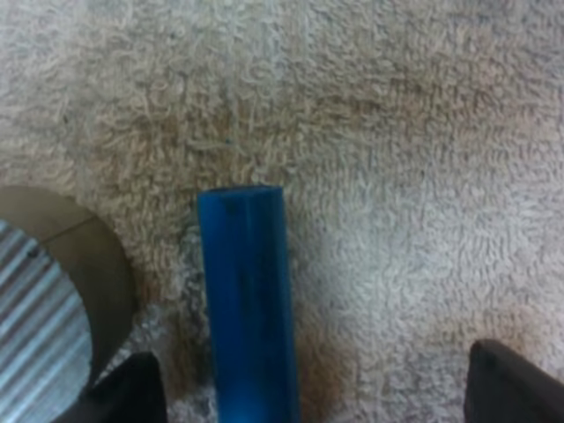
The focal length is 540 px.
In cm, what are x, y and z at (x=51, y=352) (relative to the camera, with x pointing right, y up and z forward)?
(-4.3, -2.3, 9.6)

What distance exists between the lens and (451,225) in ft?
0.40

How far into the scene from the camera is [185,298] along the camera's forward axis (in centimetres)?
12.3

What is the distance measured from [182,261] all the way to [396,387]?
2.29 inches

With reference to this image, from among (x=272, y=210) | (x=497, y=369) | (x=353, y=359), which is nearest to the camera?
(x=497, y=369)

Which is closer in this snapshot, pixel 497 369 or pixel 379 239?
pixel 497 369

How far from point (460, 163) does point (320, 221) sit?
0.03 m

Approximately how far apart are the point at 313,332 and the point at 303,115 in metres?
0.05

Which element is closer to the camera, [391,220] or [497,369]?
[497,369]

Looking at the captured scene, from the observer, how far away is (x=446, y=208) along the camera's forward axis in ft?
0.40

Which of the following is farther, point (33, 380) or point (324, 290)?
point (324, 290)

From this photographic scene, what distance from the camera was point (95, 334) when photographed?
97 millimetres

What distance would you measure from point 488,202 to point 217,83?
0.215ft

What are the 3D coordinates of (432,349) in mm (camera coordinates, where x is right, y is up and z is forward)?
(33, -30, 126)

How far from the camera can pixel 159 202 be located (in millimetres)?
120

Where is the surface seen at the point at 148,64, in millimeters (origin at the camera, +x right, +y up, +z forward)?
(-31, 33, 115)

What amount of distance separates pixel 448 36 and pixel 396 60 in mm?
12

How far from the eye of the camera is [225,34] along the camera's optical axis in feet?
0.38

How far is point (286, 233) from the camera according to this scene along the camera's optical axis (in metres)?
0.11

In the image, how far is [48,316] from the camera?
9.5 cm

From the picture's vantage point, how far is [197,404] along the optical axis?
0.418ft

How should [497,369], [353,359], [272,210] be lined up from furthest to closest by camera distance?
1. [353,359]
2. [272,210]
3. [497,369]

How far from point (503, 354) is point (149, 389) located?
5.8cm
